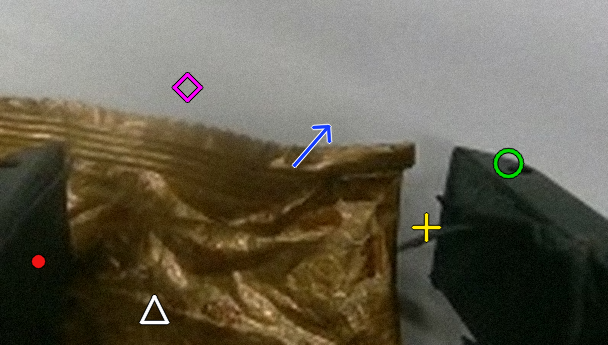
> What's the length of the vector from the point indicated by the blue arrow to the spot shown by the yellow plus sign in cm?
The distance separating the point indicated by the blue arrow and the spot shown by the yellow plus sign is roughly 2.4 centimetres.
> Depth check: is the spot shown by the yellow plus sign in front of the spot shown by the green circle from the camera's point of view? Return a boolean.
False
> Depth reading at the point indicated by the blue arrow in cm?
The depth of the point indicated by the blue arrow is 11.9 centimetres.
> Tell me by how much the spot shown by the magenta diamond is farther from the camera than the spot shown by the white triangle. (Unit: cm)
The distance from the camera to the spot shown by the magenta diamond exceeds that to the spot shown by the white triangle by 4.1 centimetres.
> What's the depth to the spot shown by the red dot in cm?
The spot shown by the red dot sits 7.0 centimetres from the camera.
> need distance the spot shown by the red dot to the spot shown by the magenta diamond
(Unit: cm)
The Euclidean distance from the spot shown by the red dot to the spot shown by the magenta diamond measures 5.7 centimetres.
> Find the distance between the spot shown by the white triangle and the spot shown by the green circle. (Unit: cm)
In the real scene, the spot shown by the white triangle and the spot shown by the green circle are separated by 4.9 centimetres, point to point.
